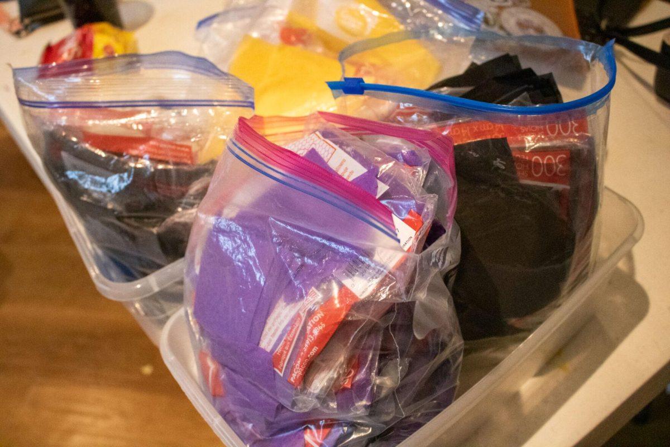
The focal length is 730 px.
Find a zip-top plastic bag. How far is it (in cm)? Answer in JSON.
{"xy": [506, 164], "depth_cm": 58.3}
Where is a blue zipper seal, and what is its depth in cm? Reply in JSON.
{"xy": [479, 105], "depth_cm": 57.3}
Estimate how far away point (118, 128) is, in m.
0.738
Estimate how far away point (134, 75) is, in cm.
78.3
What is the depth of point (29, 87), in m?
0.750
